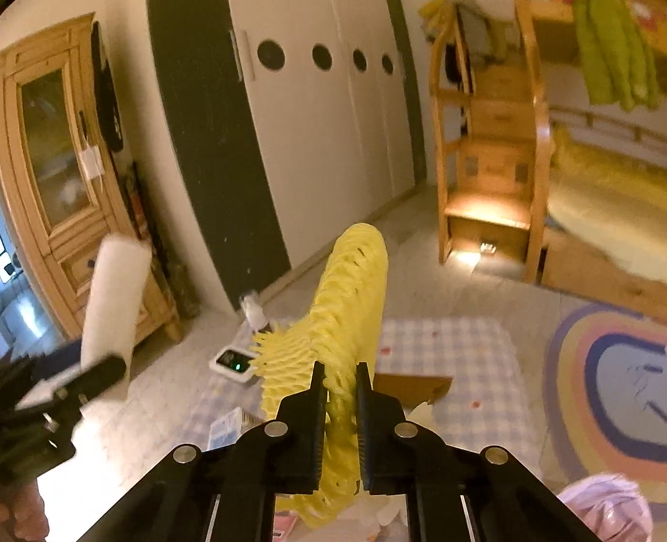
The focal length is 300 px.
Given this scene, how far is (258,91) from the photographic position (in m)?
1.080

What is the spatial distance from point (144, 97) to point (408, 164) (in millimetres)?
1986

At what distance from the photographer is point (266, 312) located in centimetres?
130.9

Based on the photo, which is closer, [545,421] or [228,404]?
[228,404]

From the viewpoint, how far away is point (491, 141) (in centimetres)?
136.4

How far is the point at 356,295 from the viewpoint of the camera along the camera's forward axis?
0.126 meters

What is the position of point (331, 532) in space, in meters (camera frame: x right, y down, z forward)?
(-0.003, 0.233, 0.189)

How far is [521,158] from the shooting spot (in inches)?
46.73

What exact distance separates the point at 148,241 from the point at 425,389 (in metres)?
1.379

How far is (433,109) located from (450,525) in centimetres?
130.2

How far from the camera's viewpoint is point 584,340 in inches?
30.38

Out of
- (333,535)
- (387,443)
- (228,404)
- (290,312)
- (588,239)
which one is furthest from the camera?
(290,312)

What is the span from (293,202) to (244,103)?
1.762 ft

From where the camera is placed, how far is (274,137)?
47.73 inches

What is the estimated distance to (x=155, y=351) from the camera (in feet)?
3.881

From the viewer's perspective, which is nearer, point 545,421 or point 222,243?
point 545,421

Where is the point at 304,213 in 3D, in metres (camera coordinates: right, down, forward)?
(-0.144, -0.290, 1.467)

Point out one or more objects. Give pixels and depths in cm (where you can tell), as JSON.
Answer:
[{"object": "small bottle", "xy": [253, 313], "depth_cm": 44.4}, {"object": "rainbow-patterned rug", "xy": [634, 391]}, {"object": "green display", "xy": [233, 363], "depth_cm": 42.3}, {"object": "glass door", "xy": [53, 166]}, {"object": "yellow mattress cover", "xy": [634, 214]}, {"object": "checked worktop", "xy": [447, 358], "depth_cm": 37.9}]
